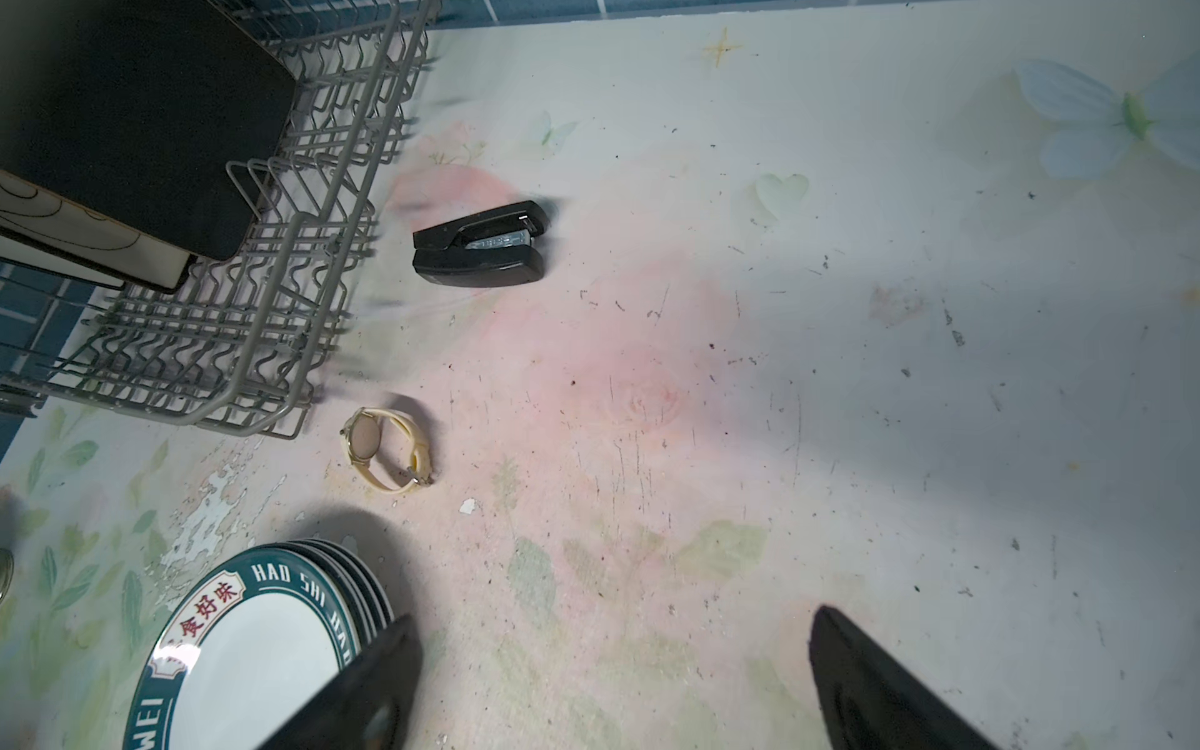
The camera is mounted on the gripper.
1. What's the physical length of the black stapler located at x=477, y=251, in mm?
97 millimetres
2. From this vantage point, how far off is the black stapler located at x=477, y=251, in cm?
31.1 centimetres
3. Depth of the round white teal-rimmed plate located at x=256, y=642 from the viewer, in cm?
29.2 centimetres
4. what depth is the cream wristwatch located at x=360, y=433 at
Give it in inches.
12.0 inches
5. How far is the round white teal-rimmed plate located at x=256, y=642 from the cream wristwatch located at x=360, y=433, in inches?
5.9 inches
